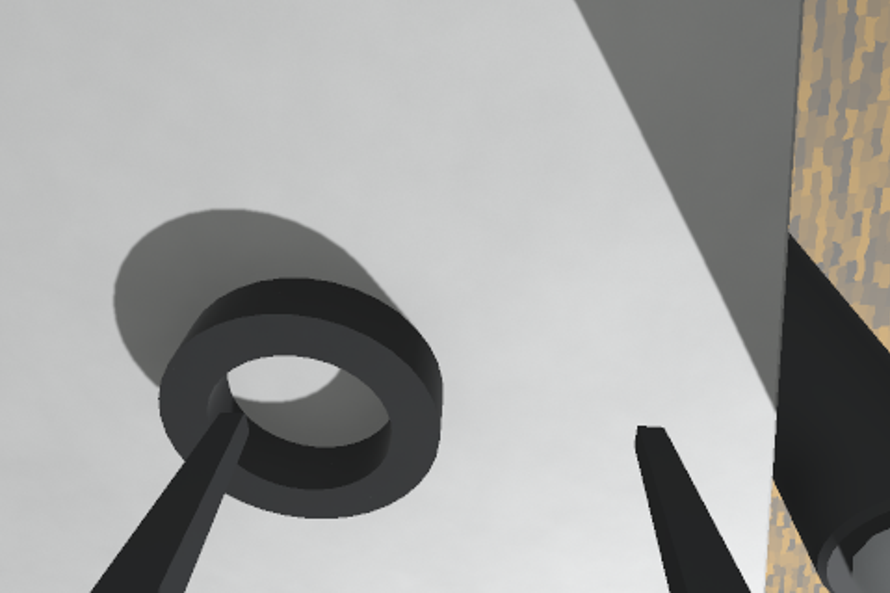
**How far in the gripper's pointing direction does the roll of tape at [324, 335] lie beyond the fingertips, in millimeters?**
The roll of tape at [324, 335] is 71 millimeters ahead.

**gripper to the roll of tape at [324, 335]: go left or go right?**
I'd say left.

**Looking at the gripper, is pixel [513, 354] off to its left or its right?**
Right.

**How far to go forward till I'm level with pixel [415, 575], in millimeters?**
About 98 millimeters, forward only.

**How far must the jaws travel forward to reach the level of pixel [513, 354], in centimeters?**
9.6 centimeters more.

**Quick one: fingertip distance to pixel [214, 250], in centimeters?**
Roughly 13.4 centimeters.

